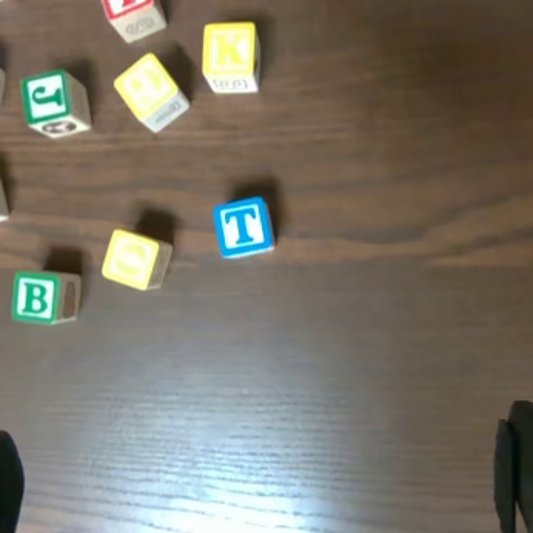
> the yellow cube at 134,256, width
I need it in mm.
37 mm
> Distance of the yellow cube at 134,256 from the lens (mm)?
299 mm
